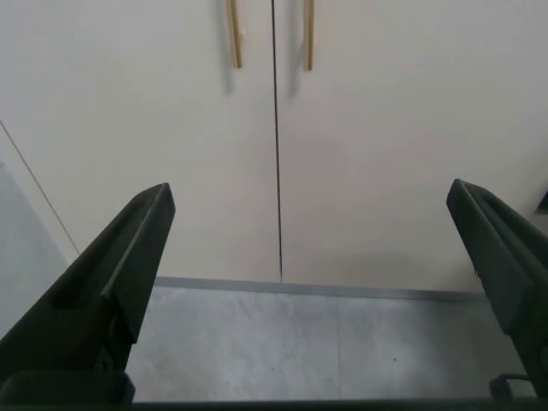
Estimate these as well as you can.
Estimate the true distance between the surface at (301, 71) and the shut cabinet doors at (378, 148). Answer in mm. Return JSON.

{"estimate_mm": 151}

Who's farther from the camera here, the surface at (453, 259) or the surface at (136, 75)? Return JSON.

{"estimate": "surface at (453, 259)"}

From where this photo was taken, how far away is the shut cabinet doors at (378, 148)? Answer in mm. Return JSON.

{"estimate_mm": 504}

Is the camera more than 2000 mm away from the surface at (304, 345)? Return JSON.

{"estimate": false}

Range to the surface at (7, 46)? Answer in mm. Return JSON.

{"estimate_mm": 454}

